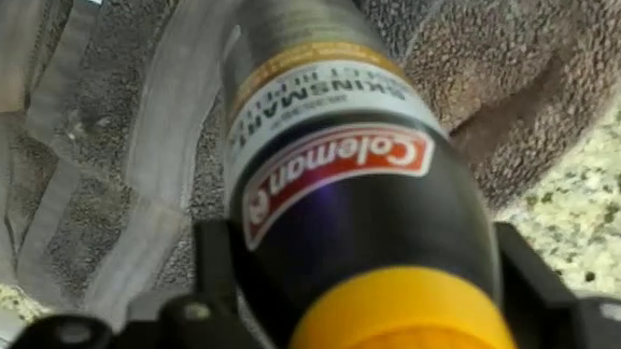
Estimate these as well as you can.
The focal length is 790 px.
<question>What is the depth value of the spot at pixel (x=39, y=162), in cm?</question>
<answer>47.5 cm from the camera.</answer>
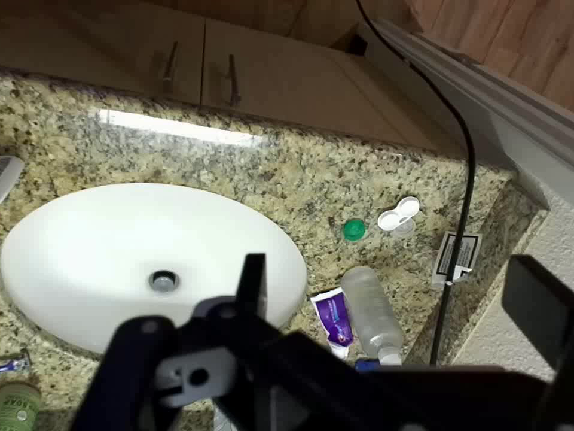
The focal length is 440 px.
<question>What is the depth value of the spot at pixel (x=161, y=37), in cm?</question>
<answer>68.0 cm from the camera.</answer>
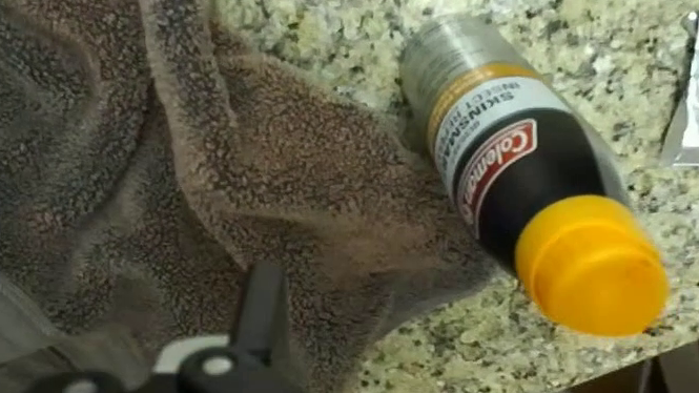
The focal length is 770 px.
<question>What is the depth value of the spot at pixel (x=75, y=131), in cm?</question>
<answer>33.7 cm from the camera.</answer>
